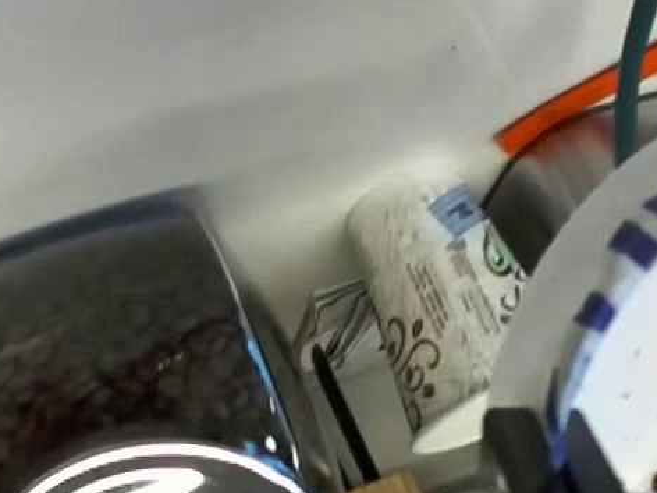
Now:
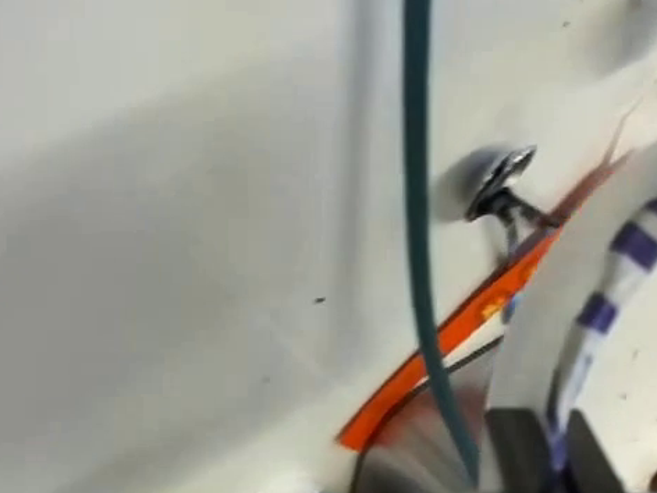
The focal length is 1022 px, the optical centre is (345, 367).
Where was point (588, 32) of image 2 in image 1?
out of view
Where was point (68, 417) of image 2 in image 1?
[256, 23]
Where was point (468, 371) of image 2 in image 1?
[655, 106]
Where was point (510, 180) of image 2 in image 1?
out of view
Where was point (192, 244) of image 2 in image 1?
out of view
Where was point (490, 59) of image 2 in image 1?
out of view
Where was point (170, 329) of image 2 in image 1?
out of view
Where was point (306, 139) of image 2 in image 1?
out of view
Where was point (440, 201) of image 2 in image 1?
out of view
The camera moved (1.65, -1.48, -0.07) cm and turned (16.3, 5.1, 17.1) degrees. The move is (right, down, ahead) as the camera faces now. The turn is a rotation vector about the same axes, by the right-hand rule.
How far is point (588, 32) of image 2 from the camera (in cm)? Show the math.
Same point in image 1: out of view, so can't triangulate
Depth by eye: about 39.4 cm
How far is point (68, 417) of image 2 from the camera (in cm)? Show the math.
Same point in image 1: (256, 23)
Lens distortion: small
With the camera's turn undone = (256, 23) rotated by (-16.3, -5.1, -17.1) degrees = (118, 372)
Disparity in x = 118 - 68 = 50 px
Pixels from centre = 118 - 345 = -227 px
Depth = (focal length * move right - pixels from centre * move ahead) / disparity = (1022 * 1.65 - (-227) * (-0.07)) / 50 = (1686.3 - 15.89) / 50 = 1670.41 / 50 = 33.4 cm
